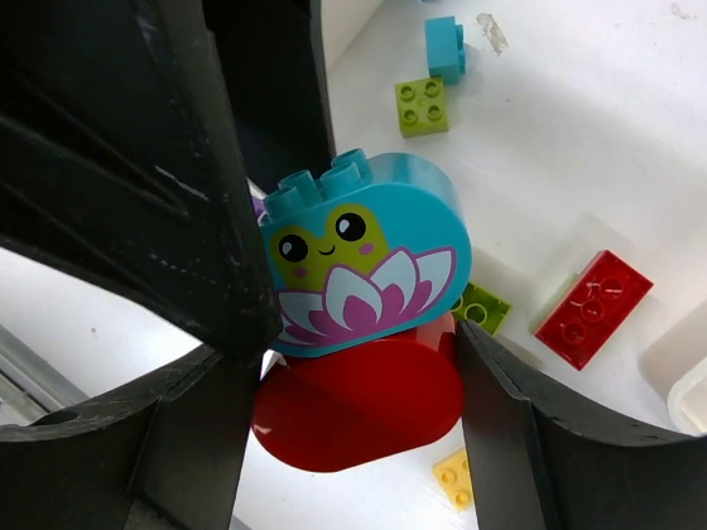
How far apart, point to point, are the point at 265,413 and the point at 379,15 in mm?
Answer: 303
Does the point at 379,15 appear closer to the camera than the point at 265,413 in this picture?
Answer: No.
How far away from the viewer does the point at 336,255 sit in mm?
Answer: 119
